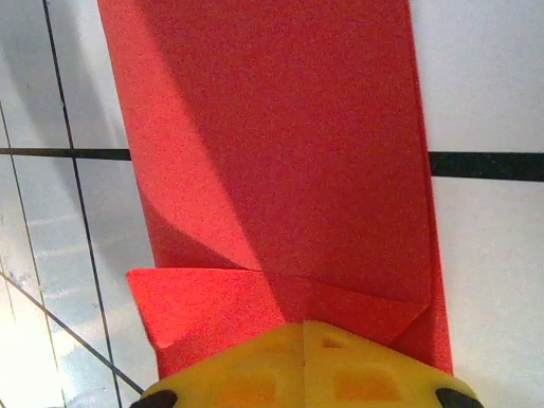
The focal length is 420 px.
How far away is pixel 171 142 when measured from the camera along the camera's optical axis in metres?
0.114

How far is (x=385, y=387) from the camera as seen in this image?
69mm

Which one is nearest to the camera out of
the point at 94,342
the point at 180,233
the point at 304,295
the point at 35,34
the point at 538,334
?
the point at 538,334

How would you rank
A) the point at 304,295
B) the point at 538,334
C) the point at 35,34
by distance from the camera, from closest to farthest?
the point at 538,334, the point at 304,295, the point at 35,34

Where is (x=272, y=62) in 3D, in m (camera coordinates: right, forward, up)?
(0.000, 0.081, 0.028)

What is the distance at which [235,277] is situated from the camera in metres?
0.107

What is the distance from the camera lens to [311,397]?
2.42 inches

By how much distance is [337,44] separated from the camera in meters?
0.070

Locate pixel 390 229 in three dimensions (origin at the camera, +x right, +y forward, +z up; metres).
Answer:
(0.021, 0.072, -0.004)

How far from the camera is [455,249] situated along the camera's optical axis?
0.215 ft

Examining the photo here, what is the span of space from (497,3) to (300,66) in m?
0.034

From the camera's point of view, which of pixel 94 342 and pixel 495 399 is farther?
pixel 94 342

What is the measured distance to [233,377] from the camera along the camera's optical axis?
71 millimetres

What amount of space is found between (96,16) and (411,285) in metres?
0.127

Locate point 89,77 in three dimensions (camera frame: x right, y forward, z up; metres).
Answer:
(-0.065, 0.149, 0.045)

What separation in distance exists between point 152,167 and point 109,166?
3.6 cm

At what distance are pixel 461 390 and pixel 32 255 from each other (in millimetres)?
268

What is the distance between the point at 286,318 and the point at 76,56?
12.3cm

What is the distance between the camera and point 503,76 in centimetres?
5.5

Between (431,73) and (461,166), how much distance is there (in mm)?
15

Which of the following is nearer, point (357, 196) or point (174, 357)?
point (357, 196)

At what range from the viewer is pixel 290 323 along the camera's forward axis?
3.57 inches

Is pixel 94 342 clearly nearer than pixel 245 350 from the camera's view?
No
